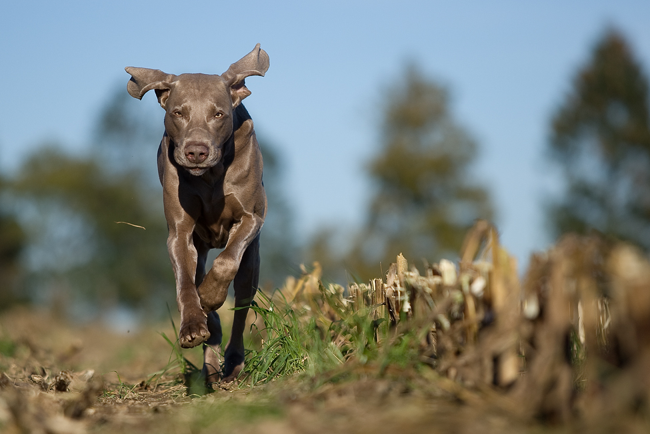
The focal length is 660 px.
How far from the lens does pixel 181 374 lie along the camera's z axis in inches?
225

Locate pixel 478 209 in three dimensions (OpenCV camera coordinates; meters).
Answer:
(7.88, -0.36, 34.09)

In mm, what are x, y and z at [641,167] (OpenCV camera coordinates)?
(15179, -2380, 31810)

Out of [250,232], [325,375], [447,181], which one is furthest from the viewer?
[447,181]

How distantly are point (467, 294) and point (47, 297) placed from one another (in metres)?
41.5

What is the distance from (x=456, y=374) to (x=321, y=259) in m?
35.1

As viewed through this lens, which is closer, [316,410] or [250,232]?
[316,410]

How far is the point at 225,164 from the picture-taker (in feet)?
16.7

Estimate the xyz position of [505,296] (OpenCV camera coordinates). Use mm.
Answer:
(724, 321, 2668)

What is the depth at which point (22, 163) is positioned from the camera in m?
44.2

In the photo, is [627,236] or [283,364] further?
[627,236]

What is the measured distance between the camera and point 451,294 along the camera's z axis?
8.84 ft

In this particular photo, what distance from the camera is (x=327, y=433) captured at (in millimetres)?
2137

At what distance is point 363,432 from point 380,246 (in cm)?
3157

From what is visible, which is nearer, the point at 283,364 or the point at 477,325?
the point at 477,325

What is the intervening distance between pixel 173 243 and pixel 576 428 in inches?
140

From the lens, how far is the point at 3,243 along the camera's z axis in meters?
29.6

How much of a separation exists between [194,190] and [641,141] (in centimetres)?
3127

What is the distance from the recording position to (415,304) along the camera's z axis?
3.35 meters

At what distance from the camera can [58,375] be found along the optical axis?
418cm

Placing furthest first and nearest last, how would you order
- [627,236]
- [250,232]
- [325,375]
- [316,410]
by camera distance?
[627,236] → [250,232] → [325,375] → [316,410]

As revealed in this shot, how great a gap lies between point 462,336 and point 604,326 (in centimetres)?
143

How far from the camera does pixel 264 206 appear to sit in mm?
5440
